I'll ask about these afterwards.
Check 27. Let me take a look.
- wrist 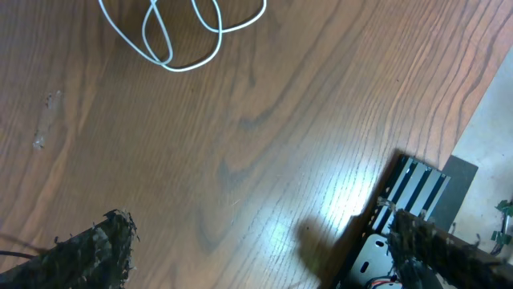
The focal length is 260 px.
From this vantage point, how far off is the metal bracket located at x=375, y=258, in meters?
0.318 m.
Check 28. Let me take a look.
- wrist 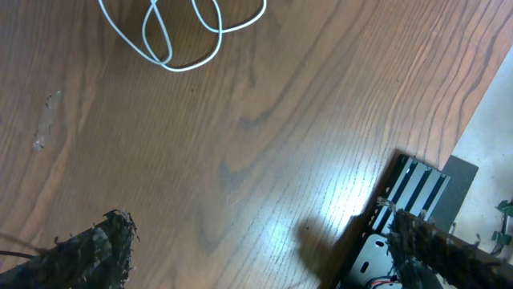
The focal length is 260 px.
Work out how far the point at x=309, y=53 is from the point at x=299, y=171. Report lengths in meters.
0.150 m.
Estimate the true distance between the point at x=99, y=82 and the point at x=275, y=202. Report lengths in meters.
0.274 m.
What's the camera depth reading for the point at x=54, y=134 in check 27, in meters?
0.333 m.
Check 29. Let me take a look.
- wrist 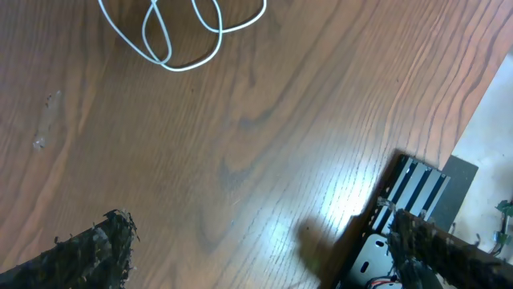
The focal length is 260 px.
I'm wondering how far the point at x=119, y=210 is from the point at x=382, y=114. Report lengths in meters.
0.368 m.
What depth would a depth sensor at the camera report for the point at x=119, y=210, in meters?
0.346 m.
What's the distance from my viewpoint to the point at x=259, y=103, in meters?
0.331 m.
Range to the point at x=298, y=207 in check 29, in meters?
0.346 m.
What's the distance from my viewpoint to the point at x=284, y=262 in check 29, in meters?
0.354 m.
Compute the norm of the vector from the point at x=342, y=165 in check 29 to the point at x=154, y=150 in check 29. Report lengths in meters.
0.246 m.
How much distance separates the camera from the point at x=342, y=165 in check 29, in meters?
0.340 m.
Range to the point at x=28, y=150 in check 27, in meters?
0.336 m.
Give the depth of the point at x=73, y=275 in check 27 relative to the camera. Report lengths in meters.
0.068 m.
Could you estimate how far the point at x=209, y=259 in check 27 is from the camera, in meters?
0.351 m.
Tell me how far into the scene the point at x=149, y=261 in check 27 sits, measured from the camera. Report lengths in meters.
0.351 m.
